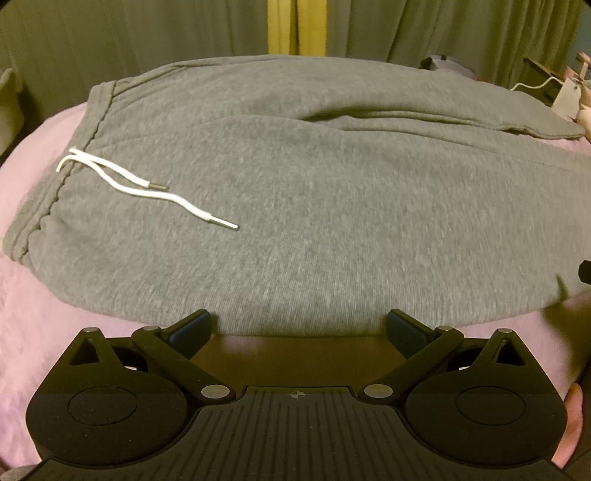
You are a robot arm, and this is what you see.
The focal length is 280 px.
Measured from the camera, the white drawstring at (148, 188) is 215 millimeters away.
The direct distance between the white drawstring at (148, 188) and the surface at (240, 166) works out to 86 millimeters.
From the camera's viewpoint, the closer of the surface at (87, 116) and the surface at (511, 199) is the surface at (511, 199).
The surface at (379, 182) lies at roughly 208 millimeters from the camera.
Of the pair the surface at (240, 166) and the surface at (274, 49), the one farther out is the surface at (274, 49).
